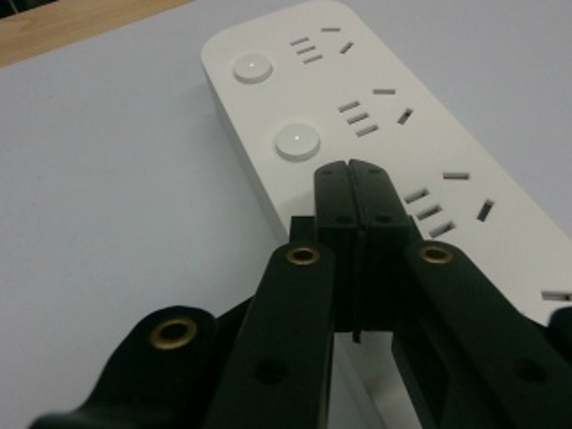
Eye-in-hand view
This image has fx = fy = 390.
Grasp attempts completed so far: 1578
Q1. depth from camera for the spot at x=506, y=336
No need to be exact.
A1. about 2 in

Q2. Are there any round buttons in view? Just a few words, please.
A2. Yes, there are.

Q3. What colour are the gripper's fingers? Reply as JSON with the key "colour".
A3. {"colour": "black"}

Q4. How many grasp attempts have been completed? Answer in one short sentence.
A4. So far, 1578 grasp attempts have been completed.

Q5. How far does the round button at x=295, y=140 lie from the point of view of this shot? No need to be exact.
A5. about 5 in

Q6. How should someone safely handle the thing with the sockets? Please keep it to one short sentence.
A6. Keep it dry and don't poke anything metal into its slots.

